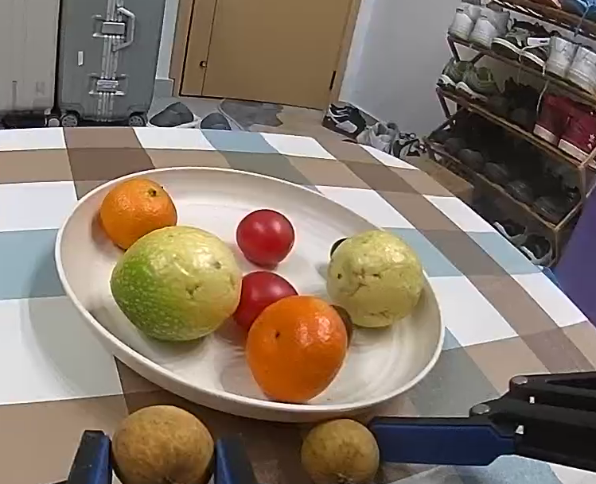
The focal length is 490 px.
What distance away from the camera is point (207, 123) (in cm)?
187.0

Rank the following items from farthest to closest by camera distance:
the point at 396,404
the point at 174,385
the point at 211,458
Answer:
the point at 396,404
the point at 174,385
the point at 211,458

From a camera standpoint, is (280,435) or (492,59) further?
(492,59)

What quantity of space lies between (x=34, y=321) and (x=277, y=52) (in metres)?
2.756

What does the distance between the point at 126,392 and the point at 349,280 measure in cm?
11.5

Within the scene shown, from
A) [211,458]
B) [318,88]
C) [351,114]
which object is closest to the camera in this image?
[211,458]

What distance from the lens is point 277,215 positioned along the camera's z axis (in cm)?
27.2

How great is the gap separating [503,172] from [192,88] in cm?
166.1

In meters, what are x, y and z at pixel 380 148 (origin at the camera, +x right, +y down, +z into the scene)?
(0.417, -0.459, 2.353)

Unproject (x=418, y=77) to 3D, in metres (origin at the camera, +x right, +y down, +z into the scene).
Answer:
(0.698, -0.899, 2.534)

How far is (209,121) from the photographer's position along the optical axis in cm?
186.6

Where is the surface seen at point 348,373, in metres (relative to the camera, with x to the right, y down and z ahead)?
(0.025, 0.059, 0.220)

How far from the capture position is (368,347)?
24.1cm

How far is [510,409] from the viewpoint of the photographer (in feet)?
0.559

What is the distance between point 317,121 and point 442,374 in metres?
2.613

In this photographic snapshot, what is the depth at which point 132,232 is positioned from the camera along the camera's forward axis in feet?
0.777

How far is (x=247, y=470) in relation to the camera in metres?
0.098

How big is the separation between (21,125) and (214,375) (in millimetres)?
1782

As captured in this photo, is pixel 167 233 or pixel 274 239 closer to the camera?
pixel 167 233

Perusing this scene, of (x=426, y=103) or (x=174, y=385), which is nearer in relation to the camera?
(x=174, y=385)

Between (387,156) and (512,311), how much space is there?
0.285 m

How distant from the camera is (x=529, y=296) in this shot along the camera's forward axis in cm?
37.4

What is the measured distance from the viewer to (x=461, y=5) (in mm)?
1800
